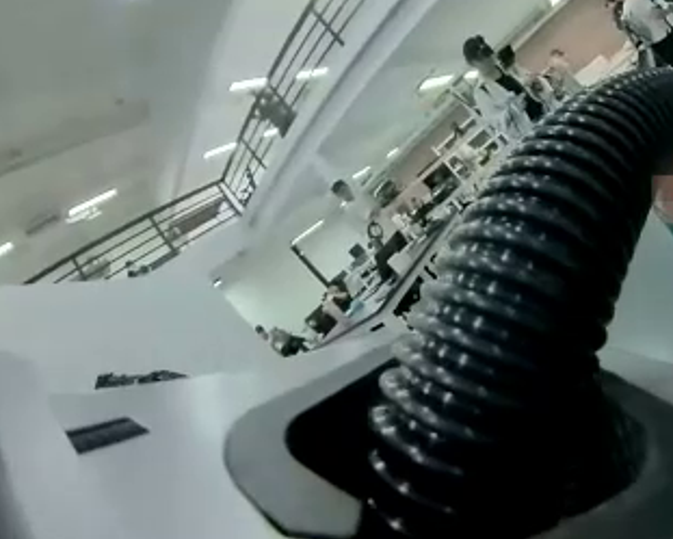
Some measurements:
Prompt: 100cm — is point (355, 74) closer than that to the camera? (yes/no)
Response: no

Prompt: Report the depth value at point (635, 269).
Response: around 126cm

Prompt: Work out how far point (349, 66) is from point (384, 33).
Response: around 57cm

Prompt: Calculate the distance from point (373, 31) to point (635, 269).
Response: around 335cm

Prompt: Please identify which of point (355, 87) and point (373, 31) is nearest the camera.
Response: point (373, 31)

Prompt: Estimate the real-world distance between point (355, 74) and point (355, 87).
Response: around 16cm

Prompt: camera to point (384, 33) distance pls
Response: around 296cm

Prompt: depth of point (340, 72)
Response: around 346cm

